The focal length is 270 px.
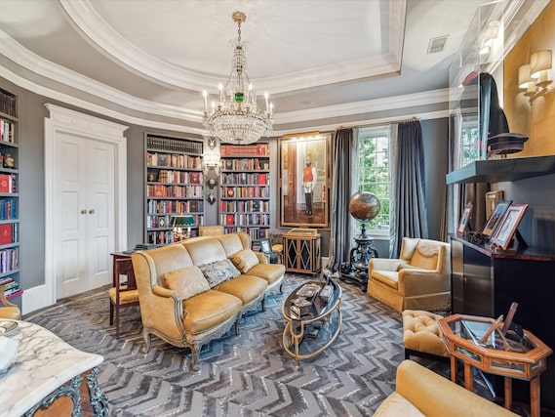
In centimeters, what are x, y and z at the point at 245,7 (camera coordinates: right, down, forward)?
(-36, -225, 297)

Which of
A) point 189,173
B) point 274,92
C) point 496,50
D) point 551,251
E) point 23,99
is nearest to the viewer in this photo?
point 551,251

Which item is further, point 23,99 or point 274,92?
point 274,92

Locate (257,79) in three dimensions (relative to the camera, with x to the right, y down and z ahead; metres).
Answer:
(-0.34, -2.29, 4.72)

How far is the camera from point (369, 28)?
3321 mm

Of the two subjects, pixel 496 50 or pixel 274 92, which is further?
pixel 274 92

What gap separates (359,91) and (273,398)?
15.0ft

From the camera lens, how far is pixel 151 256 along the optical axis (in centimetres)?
271

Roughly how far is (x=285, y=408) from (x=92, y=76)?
5.06 m

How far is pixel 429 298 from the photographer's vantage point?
3347 millimetres

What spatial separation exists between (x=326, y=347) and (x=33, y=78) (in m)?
5.02

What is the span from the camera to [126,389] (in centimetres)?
211

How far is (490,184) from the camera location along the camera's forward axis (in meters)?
3.16

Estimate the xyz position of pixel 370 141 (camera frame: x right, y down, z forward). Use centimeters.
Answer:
(186, -135, 530)

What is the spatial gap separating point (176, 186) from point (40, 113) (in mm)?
2332

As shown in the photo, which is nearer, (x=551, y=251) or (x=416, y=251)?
(x=551, y=251)

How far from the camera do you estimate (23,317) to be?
343 cm

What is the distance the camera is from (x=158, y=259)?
2.75 meters

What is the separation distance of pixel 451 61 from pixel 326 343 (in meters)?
3.97

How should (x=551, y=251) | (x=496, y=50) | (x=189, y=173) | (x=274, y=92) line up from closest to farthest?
(x=551, y=251), (x=496, y=50), (x=274, y=92), (x=189, y=173)

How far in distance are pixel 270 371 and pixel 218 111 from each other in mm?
2826

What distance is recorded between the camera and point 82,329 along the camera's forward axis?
3.10 meters

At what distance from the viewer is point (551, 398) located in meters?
1.76
